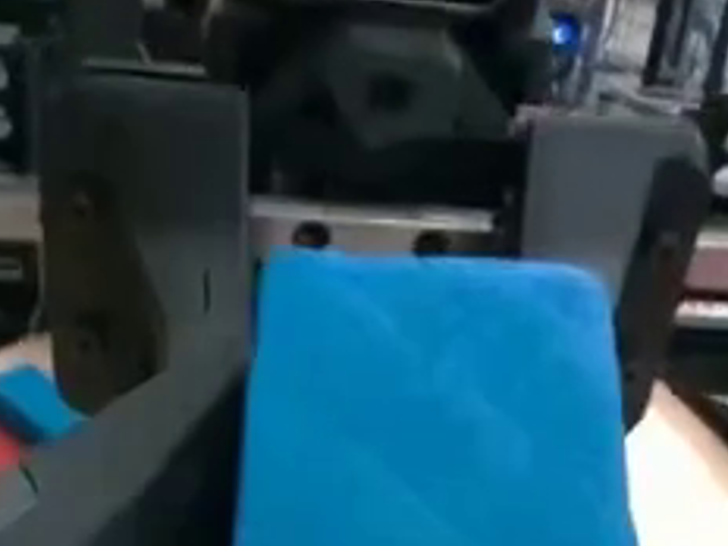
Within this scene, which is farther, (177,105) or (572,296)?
(177,105)

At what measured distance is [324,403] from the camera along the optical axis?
8.1cm

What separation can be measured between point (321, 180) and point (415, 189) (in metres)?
0.016

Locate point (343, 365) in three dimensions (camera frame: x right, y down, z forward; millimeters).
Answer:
(-2, 7, 82)

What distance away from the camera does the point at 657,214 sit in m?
0.149

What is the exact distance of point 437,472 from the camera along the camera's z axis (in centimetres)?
7.9

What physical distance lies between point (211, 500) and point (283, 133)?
8.9 cm

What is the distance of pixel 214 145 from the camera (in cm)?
14.2

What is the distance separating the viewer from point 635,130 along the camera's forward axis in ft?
0.480

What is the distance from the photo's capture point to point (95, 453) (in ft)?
0.262

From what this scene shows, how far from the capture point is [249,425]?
80 millimetres

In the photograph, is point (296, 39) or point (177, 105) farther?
point (296, 39)

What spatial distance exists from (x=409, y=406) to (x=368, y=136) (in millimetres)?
92

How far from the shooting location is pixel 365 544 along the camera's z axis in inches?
3.00

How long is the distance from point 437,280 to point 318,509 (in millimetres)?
22

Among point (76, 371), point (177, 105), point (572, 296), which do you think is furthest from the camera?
point (76, 371)

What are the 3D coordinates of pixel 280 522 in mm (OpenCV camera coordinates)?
(-6, 18, 77)

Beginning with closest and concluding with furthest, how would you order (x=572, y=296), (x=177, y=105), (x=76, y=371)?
1. (x=572, y=296)
2. (x=177, y=105)
3. (x=76, y=371)

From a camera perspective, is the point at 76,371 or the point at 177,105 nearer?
the point at 177,105

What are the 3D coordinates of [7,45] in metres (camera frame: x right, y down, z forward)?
(-0.055, -0.035, 0.159)

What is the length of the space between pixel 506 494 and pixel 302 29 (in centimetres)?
10.8

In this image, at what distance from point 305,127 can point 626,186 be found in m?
0.054

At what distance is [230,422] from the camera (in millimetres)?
95
